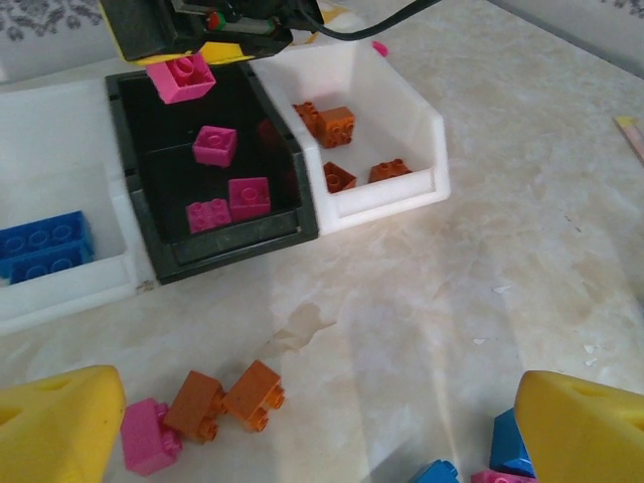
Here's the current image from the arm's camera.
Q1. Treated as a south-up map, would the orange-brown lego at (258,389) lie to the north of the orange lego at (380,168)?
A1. yes

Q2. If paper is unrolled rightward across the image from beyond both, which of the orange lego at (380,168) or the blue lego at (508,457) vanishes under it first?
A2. the orange lego

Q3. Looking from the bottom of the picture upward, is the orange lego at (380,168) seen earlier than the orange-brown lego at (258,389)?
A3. no

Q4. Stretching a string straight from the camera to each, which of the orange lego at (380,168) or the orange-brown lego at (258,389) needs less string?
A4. the orange-brown lego

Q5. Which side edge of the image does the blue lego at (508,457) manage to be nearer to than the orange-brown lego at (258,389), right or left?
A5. right

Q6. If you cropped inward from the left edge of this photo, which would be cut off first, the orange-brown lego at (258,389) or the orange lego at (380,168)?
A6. the orange-brown lego

